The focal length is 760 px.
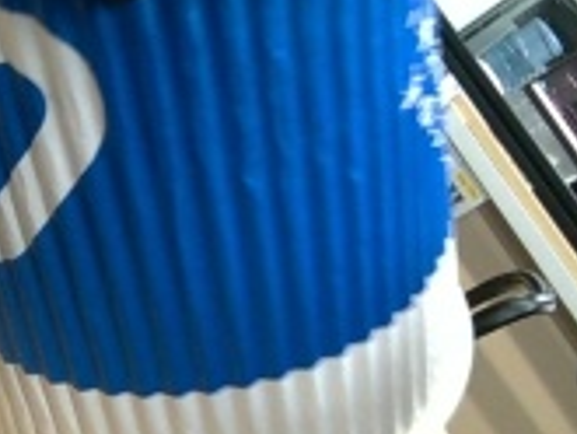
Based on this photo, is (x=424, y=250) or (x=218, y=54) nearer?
(x=218, y=54)

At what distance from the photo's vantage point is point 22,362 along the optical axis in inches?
3.10

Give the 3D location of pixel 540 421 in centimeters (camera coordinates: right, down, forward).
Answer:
(49.2, 40.7, 161.3)

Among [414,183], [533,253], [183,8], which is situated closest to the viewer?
[183,8]

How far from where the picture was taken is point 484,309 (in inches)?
8.96

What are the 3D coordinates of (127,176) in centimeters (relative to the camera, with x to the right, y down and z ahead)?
(-1.4, -0.3, 6.4)

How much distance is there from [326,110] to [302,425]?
1.34 inches

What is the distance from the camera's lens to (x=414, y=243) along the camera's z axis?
0.273 ft

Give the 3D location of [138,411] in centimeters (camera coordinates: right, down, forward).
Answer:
(-1.6, 2.0, 7.7)

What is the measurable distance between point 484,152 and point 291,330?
150.9 cm

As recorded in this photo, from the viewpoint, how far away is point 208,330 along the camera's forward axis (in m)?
0.073

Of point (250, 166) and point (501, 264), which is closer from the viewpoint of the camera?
point (250, 166)

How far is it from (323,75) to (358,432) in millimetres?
41

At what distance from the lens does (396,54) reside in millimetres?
72

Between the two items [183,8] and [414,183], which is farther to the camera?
[414,183]

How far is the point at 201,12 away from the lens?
59 mm

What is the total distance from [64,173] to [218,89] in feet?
0.051

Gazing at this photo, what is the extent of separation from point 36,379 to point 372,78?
46 millimetres

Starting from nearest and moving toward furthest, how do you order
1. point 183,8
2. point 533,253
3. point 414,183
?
point 183,8, point 414,183, point 533,253

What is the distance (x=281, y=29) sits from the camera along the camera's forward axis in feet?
0.203

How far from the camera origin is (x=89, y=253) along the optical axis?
0.225ft

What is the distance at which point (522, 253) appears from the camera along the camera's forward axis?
1.558 m

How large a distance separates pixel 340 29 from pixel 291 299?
26 millimetres
